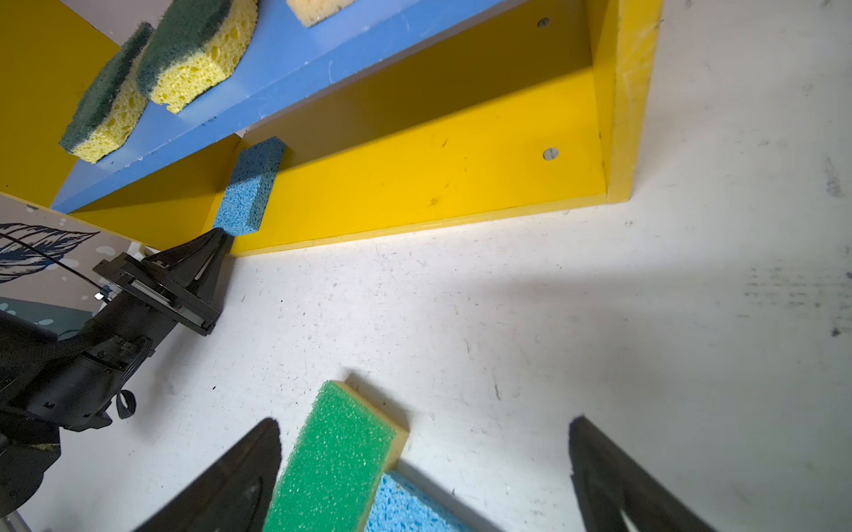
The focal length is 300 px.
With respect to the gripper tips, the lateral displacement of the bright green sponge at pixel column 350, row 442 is 4.6 cm to the left.
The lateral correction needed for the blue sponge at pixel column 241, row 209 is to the left.
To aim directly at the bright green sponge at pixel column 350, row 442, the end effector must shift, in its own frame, down.
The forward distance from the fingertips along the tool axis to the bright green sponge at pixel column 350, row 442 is 6.2 cm.
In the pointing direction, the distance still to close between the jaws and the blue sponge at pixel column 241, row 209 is 28.5 cm.
